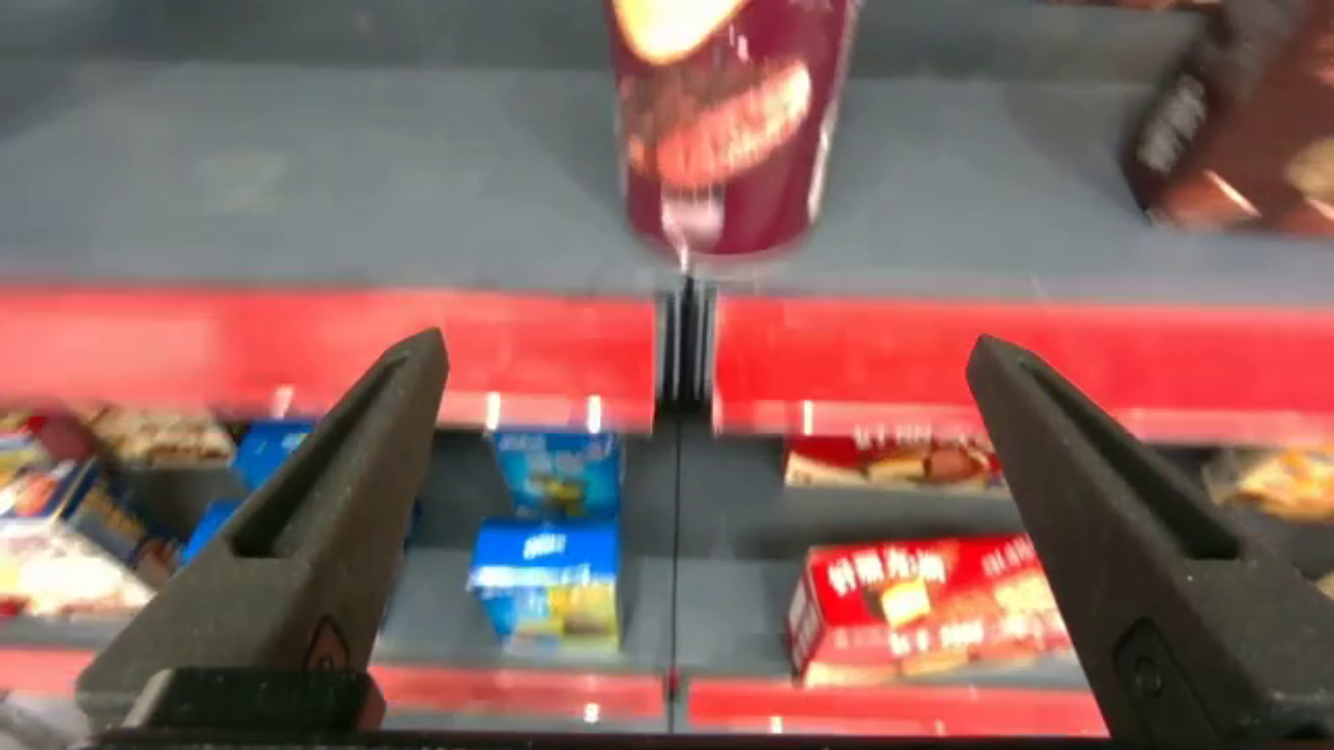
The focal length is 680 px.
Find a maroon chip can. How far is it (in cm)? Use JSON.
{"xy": [730, 63], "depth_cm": 17.0}
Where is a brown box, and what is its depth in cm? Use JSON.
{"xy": [1230, 148], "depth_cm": 20.7}
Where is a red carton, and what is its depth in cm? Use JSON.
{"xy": [909, 607], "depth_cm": 44.6}
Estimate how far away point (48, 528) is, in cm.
44.3
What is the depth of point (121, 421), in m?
0.566
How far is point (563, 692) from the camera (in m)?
0.537
